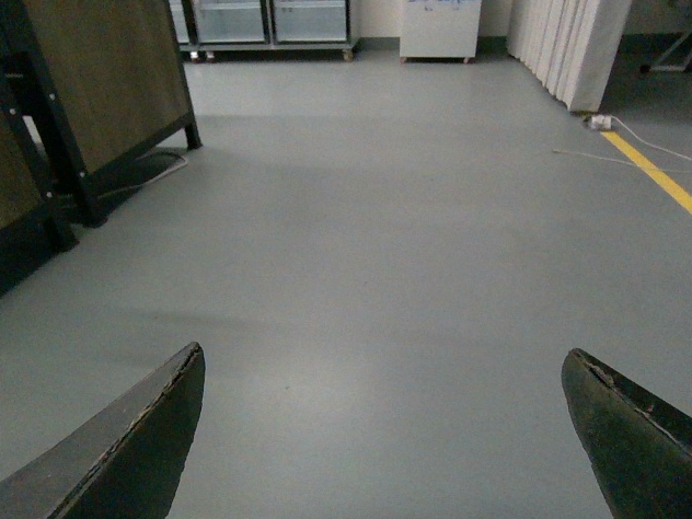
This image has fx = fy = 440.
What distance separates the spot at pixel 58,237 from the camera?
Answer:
1100 mm
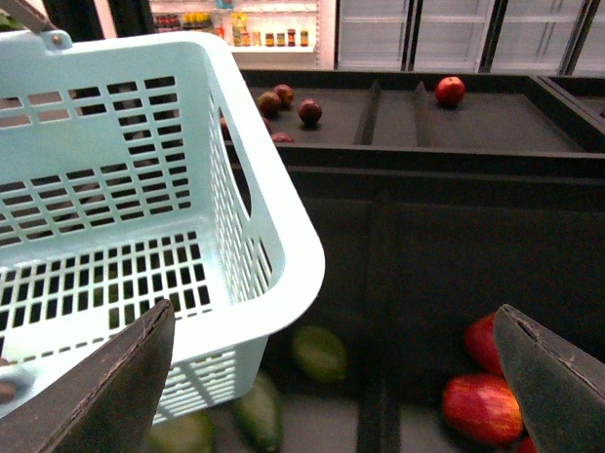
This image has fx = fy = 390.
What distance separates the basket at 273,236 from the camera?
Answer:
193 mm
